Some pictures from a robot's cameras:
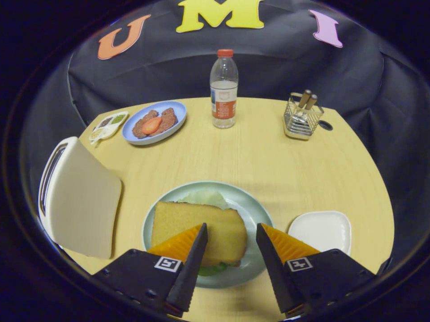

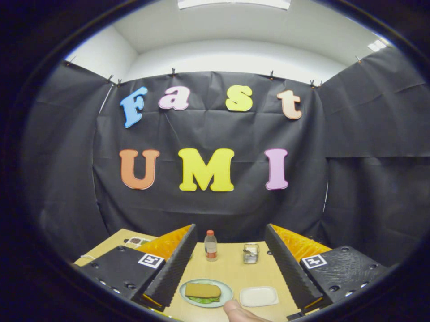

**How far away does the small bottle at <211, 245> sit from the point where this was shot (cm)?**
About 54.5 centimeters

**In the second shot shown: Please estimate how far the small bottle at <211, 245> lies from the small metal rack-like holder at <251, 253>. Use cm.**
About 19.7 centimeters

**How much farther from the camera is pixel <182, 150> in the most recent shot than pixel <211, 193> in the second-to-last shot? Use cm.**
69.1 centimeters

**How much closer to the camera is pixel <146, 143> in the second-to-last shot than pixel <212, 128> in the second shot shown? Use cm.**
59.2 centimeters

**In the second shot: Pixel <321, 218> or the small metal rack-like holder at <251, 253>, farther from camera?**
Pixel <321, 218>

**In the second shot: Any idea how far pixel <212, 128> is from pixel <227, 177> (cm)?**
About 37.4 centimeters

